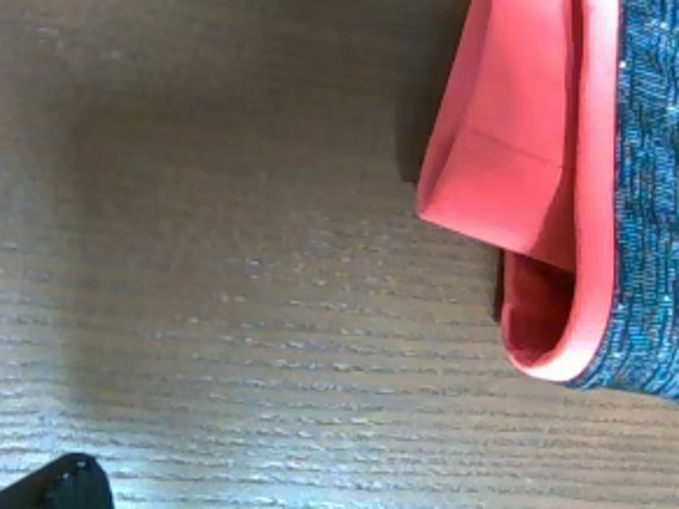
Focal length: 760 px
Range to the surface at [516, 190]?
It's about 17.0 cm away.
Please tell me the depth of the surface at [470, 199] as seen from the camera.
The depth is 17.0 cm.
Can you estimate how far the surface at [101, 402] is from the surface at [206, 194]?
5.2 cm
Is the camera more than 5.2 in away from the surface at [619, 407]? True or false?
true
